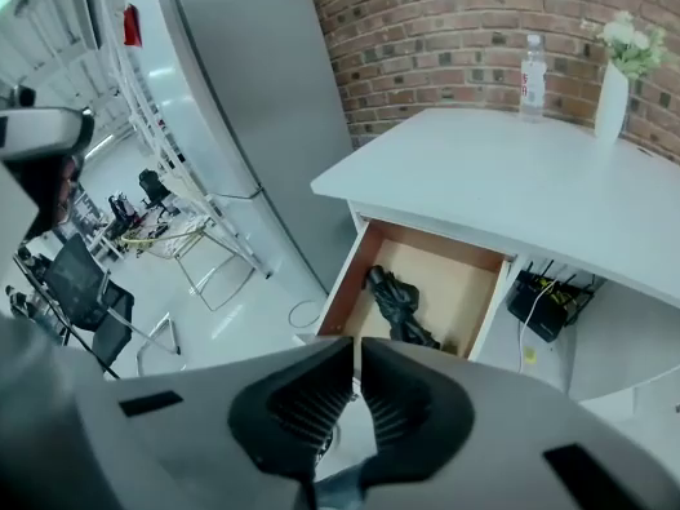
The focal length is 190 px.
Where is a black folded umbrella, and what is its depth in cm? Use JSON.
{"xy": [400, 305], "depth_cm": 36.7}
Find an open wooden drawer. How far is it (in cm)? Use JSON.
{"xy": [458, 283], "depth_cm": 38.3}
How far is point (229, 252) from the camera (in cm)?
151.4
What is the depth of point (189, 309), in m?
1.142
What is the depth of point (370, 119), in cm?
78.1
